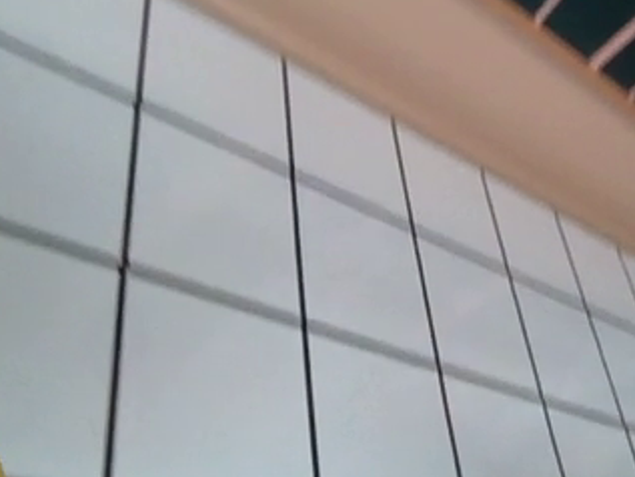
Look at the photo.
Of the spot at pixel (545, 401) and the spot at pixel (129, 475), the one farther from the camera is the spot at pixel (545, 401).
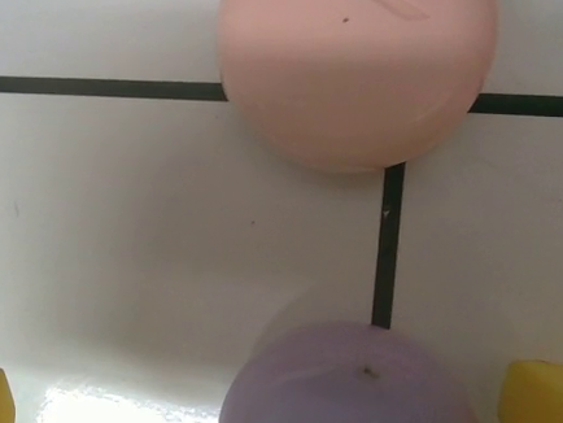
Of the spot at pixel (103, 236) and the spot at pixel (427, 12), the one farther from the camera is the spot at pixel (103, 236).
